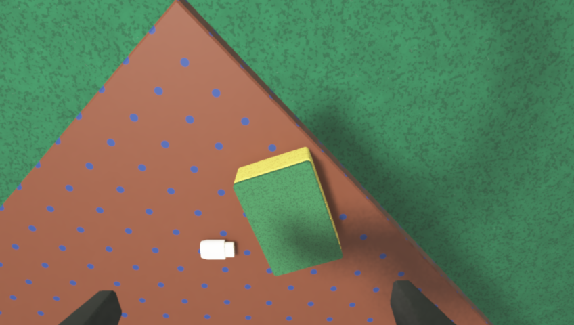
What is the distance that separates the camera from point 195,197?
33.8 cm

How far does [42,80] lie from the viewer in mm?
1008

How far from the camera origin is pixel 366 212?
1.139 ft

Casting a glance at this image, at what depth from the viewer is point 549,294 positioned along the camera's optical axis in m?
1.396

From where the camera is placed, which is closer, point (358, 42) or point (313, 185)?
point (313, 185)

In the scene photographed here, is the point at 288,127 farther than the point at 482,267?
No

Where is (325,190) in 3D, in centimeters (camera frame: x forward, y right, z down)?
(33.5, 3.9, 2.9)

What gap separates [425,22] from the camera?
947 millimetres

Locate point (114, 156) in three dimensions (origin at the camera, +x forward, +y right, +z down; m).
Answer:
(0.318, -0.167, -0.006)

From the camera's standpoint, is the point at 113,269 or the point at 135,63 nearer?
the point at 135,63

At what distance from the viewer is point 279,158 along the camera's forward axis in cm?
30.8

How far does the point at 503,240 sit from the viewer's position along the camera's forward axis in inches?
50.13

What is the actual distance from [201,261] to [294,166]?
175 mm

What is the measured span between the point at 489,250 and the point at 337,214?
1234 mm

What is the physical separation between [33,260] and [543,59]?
4.256 ft

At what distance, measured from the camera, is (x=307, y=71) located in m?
1.002

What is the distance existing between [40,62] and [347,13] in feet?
3.014
